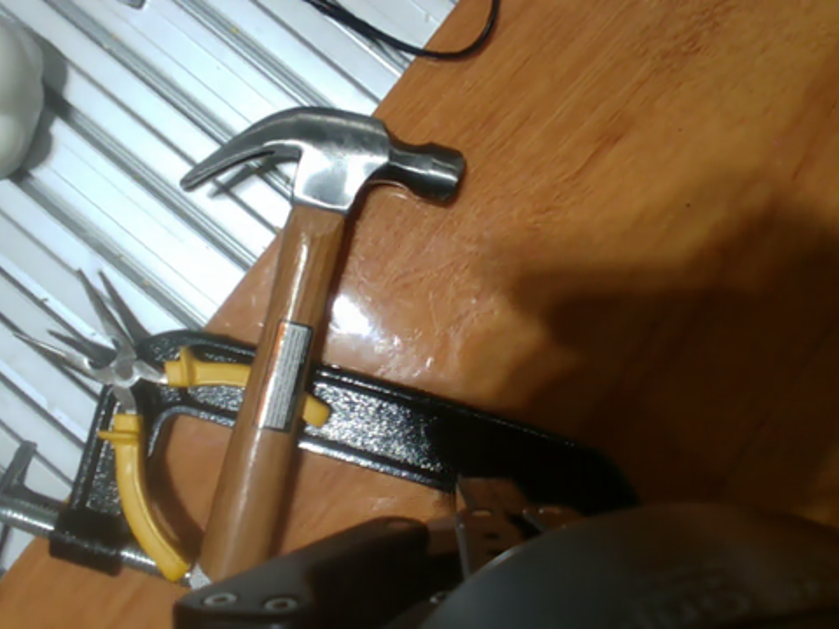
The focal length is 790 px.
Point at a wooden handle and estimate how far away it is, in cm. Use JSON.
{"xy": [249, 497], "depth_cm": 39.0}
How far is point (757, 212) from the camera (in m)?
0.41
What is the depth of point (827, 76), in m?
0.41
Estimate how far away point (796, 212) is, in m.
0.41
